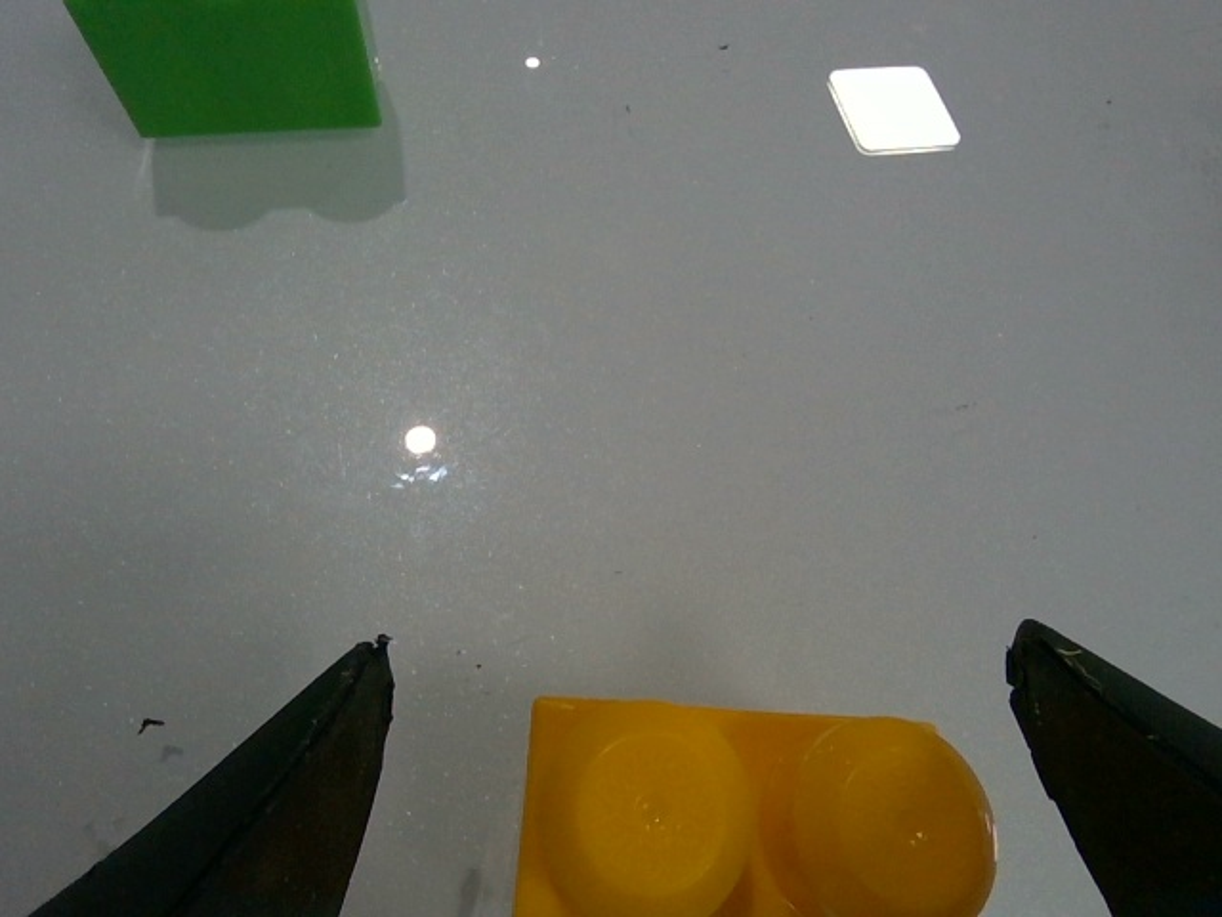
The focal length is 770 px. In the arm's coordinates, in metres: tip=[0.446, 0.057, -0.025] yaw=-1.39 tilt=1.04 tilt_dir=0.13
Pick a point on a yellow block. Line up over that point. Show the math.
Yellow block: pixel (760, 812)
Where the gripper would land: (621, 717)
Gap right in the image ≈ 0.011 m
Gap up in the image ≈ -0.021 m
Image right, in the arm's axes = (cos(yaw), sin(yaw)) = (cos(-1.39), sin(-1.39)) = (0.180, -0.984)
Image up, in the arm's axes = (-sin(yaw), cos(yaw)) = (0.984, 0.180)
Move = gap right · image right + gap up · image up = 0.011 · (0.180, -0.984) + (-0.021) · (0.984, 0.180) = (-0.019, -0.015) m
Target = tip + move = (0.446, 0.057) + (-0.019, -0.015) = (0.427, 0.042) m
Length of the move = √((-0.019)² + (-0.015)²) = 0.024 m
Already lined up (within 0.02 m)? 0.024 ≥ 0.02, so no
